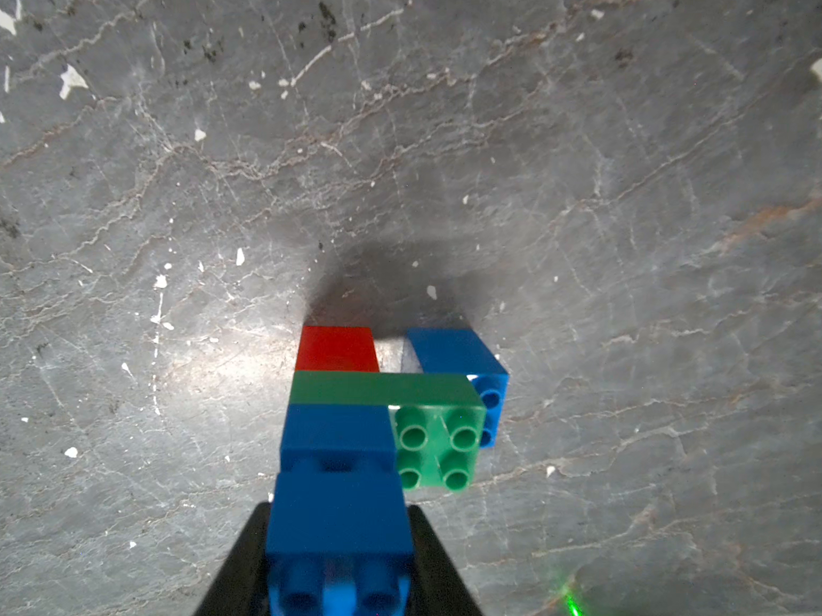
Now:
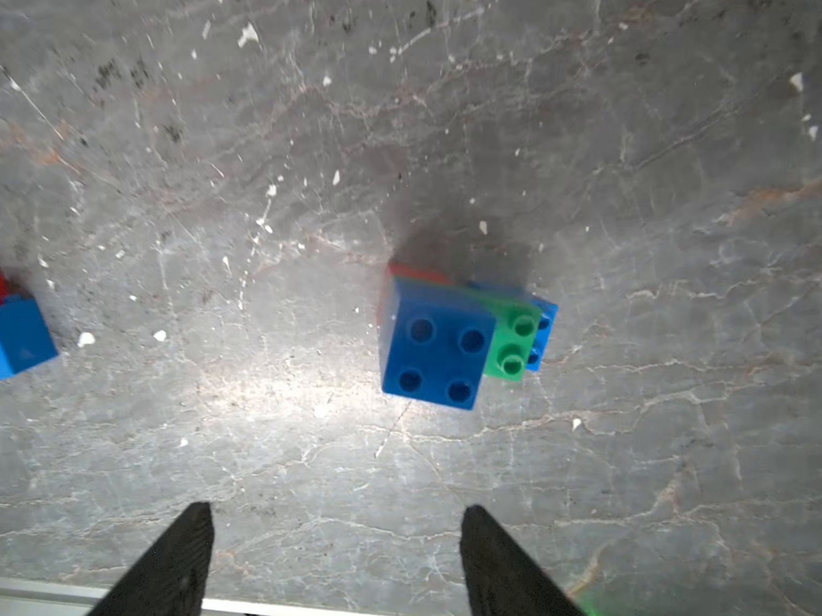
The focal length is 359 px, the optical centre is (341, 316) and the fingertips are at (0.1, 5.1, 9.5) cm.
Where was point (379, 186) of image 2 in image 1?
[297, 261]
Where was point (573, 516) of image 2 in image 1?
[550, 546]
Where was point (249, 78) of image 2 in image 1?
[89, 142]
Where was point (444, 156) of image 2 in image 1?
[374, 215]
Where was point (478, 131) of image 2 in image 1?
[413, 179]
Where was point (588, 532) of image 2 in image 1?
[565, 557]
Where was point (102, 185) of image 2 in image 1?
out of view
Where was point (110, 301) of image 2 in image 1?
out of view
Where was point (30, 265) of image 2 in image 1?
out of view
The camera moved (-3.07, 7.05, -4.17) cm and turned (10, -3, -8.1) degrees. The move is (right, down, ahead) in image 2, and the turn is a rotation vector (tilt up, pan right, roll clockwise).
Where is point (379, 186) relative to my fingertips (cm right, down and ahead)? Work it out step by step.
Same point in image 1: (297, 261)
Lens distortion: small
With the camera's turn undone = (297, 261) rotated by (-10, 3, 8.1) degrees = (320, 320)
Disparity in y = 320 - 186 = 134 px
Pixels from centre = 320 - 316 = 4 px
Depth = (focal length * move down - pixels from centre * move ahead) / disparity = (359 * 7.05 - 4 * (-4.17)) / 134 = (2530.95 - (-16.68)) / 134 = 2547.63 / 134 = 19.0 cm
Right of the camera ≈ 2.0 cm
Down from the camera ≈ -6.4 cm
Offset = (right, down, depth) - fingertips = (2.0, -6.4, 19.0) - (0.1, 5.1, 9.5) = (1.9, -11.5, 9.5) cm
Between the fingers? no
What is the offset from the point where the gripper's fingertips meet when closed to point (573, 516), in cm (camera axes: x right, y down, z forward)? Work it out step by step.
Same point in image 1: (550, 546)
Lens distortion: small
With the camera's turn undone = (550, 546) rotated by (-10, 3, 8.1) degrees = (565, 693)
Disparity in y = 693 - 516 = 177 px
Pixels from centre = 693 - 316 = 377 px
Depth = (focal length * move down - pixels from centre * move ahead) / disparity = (359 * 7.05 - 377 * (-4.17)) / 177 = (2530.95 - (-1572.09)) / 177 = 4103.04 / 177 = 23.2 cm
Right of the camera ≈ 15.0 cm
Down from the camera ≈ 12.1 cm
Offset = (right, down, depth) - fingertips = (15.0, 12.1, 23.2) - (0.1, 5.1, 9.5) = (14.9, 7.0, 13.7) cm
Between the fingers? no
